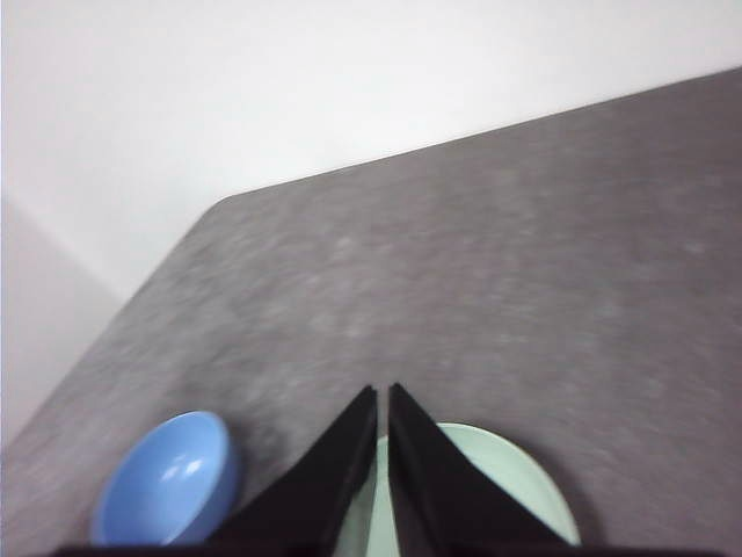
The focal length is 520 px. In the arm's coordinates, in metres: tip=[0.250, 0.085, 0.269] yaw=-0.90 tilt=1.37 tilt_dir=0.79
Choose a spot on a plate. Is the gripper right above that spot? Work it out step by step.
Plate: pixel (516, 475)
Going straight down, the gripper lands: below the picture
Gap right in the picture ~ -0.022 m
Gap up in the picture ~ 0.127 m
Picture right, in the arm's axes = (cos(yaw), sin(yaw)) = (cos(-0.90), sin(-0.90)) = (0.622, -0.783)
Picture up, in the arm's axes = (-sin(yaw), cos(yaw)) = (0.783, 0.622)
Move = gap right * picture right + gap up * picture up = -0.022 * (0.622, -0.783) + 0.127 * (0.783, 0.622) = (0.086, 0.096) m
Goal = tip + move = (0.250, 0.085) + (0.086, 0.096) = (0.336, 0.181) m
Length of the move = sqrt(0.086**2 + 0.096**2) = 0.129 m
Lined up (within 0.02 m)? 0.129 >= 0.02, so no
